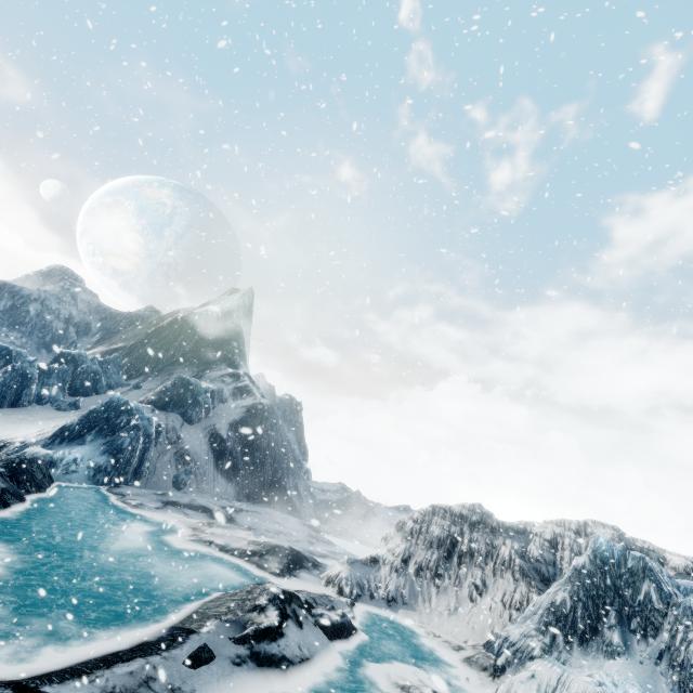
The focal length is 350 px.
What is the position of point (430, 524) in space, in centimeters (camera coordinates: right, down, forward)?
(457, 970, 1888)

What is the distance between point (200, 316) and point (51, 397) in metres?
26.2

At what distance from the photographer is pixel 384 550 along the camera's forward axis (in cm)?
1816

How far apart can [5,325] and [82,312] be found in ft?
54.1

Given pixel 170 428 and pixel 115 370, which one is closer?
pixel 170 428

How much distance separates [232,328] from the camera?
5809 cm

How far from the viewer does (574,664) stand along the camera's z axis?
36.5 ft

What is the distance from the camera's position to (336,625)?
35.6 ft

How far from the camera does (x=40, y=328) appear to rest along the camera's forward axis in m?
67.2

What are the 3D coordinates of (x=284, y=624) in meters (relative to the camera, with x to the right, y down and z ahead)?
(-1.70, 7.57, 9.45)

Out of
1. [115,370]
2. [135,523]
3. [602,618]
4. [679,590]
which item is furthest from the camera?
[115,370]

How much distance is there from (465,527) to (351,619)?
28.2 feet

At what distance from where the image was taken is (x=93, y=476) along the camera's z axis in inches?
899

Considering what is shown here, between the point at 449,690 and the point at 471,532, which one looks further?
the point at 471,532

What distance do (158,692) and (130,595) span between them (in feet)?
17.1

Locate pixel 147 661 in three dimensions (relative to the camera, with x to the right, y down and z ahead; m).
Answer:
(-3.88, 6.14, 6.77)

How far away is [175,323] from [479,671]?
5479 centimetres

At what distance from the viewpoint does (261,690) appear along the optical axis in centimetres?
736

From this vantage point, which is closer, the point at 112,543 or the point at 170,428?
the point at 112,543

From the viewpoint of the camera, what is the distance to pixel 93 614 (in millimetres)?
8711

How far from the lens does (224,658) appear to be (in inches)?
303

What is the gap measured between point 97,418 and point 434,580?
26131mm

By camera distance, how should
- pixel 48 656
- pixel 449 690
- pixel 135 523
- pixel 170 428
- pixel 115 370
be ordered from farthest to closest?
1. pixel 115 370
2. pixel 170 428
3. pixel 135 523
4. pixel 449 690
5. pixel 48 656
